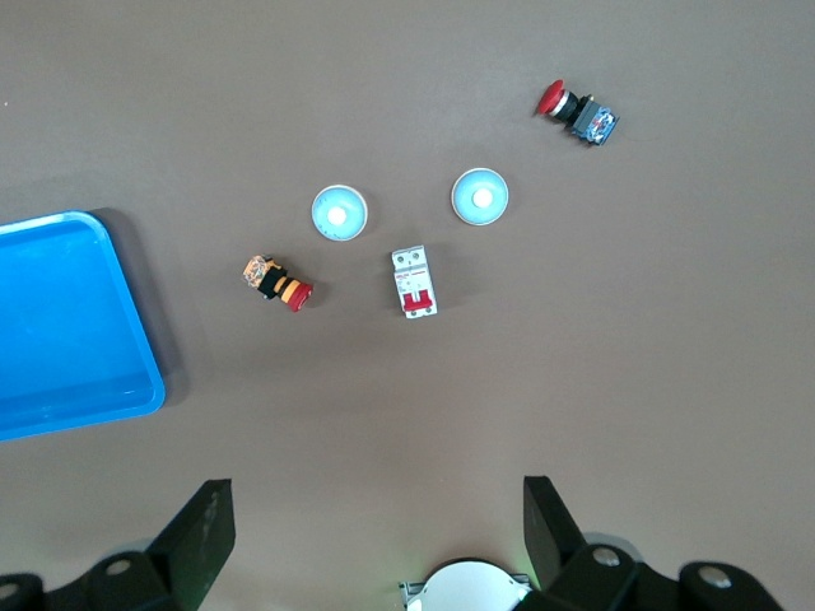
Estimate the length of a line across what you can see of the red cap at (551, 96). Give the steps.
Real size ≈ 3.8 cm
Edge pixels: (542, 113), (561, 80)
Size in the image = sqrt((561 - 542)^2 + (113 - 80)^2) = 38 px
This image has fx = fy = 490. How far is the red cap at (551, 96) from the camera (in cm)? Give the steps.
Distance from the camera = focal length * real size / size in the image = 490 * 3.8 / 38 = 49.0 cm
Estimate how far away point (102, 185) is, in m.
0.578
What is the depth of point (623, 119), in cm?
53.9
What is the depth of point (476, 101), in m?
0.540
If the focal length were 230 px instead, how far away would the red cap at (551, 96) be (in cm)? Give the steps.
Distance from the camera = focal length * real size / size in the image = 230 * 3.8 / 38 = 23.0 cm
